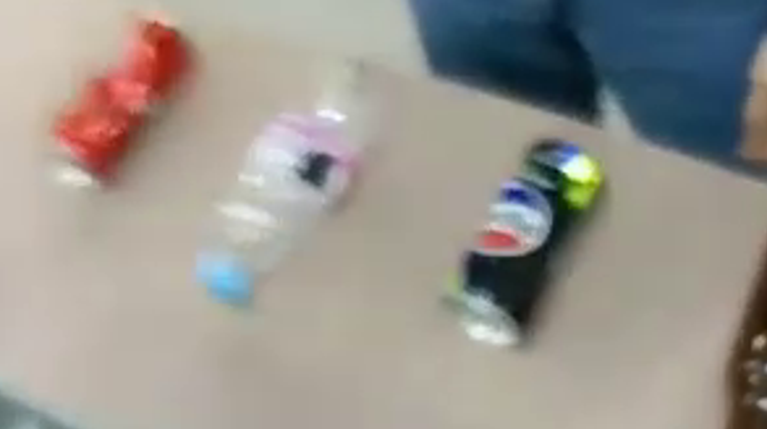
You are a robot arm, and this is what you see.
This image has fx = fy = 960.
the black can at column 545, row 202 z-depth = 51.5 centimetres
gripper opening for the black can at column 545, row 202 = 4.3 centimetres
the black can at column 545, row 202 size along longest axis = 12.1 centimetres
